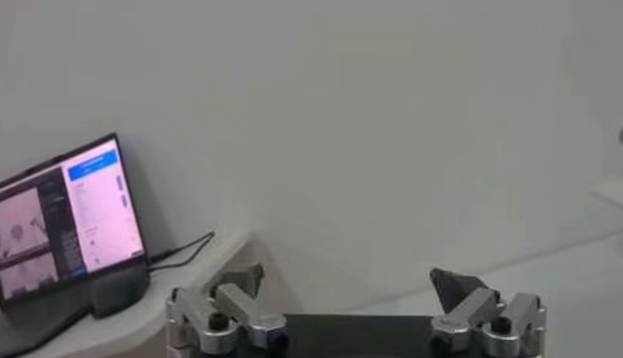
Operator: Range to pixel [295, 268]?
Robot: About 0.78 metres
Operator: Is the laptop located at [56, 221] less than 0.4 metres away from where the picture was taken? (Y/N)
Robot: N
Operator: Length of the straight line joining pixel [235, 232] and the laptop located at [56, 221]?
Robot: About 0.34 metres
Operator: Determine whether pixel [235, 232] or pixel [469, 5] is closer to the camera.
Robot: Pixel [469, 5]
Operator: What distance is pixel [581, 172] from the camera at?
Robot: About 0.65 metres
